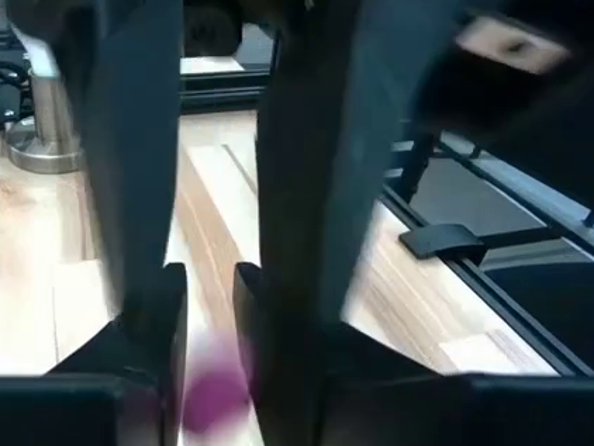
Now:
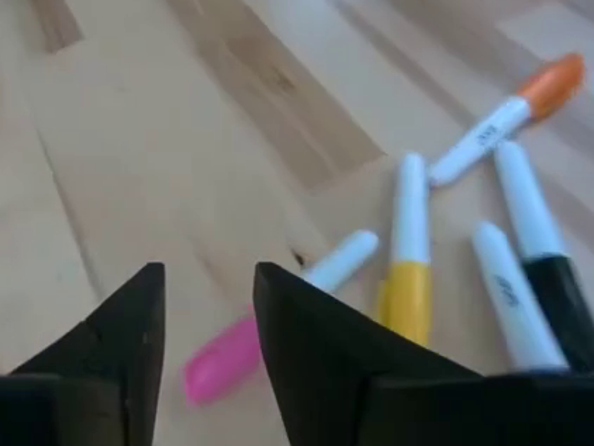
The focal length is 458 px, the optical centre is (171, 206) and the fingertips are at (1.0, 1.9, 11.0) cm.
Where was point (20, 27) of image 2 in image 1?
[63, 228]
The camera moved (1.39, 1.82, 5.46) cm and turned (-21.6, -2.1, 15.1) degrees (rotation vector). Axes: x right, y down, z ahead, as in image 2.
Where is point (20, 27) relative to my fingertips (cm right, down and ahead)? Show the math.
In image 1: (63, 228)
Lens distortion: small
Without the rotation = (63, 228) rotated by (21.6, 2.1, -15.1) degrees = (63, 79)
Disparity in y = 79 − 27 = 52 px
Pixels from centre = 79 − 206 = -127 px
Depth = (focal length × move down − pixels from centre × move ahead) ÷ disparity = (458 × 1.82 − (-127) × 5.46) ÷ 52 = (833.56 − (-693.42)) ÷ 52 = 1526.98 ÷ 52 = 29.4 cm
Right of the camera ≈ -9.8 cm
Down from the camera ≈ -11.6 cm
Offset = (right, down, depth) − fingertips = (-9.8, -11.6, 29.4) − (1.0, 1.9, 11.0) = (-10.8, -13.5, 18.4) cm
Between the fingers? no
